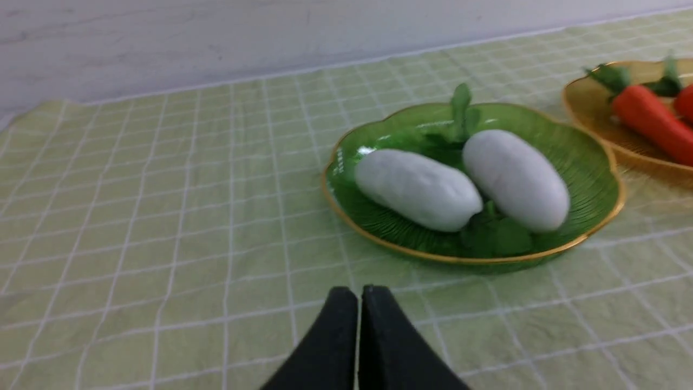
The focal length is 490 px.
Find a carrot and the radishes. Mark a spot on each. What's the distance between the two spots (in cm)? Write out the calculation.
Carrot: at (649, 118), depth ≈ 47.9 cm
Radishes: at (416, 189), depth ≈ 39.4 cm
Gap in the image plane ≈ 24.9 cm
Depth gap = 47.9 − 39.4 = 8.5 cm
Distance = √(gap in the image plane² + depth gap²) = √(24.9² + 8.5²) = 26.3 cm
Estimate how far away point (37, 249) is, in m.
0.455
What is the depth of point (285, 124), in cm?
60.8
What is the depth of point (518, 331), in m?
0.326
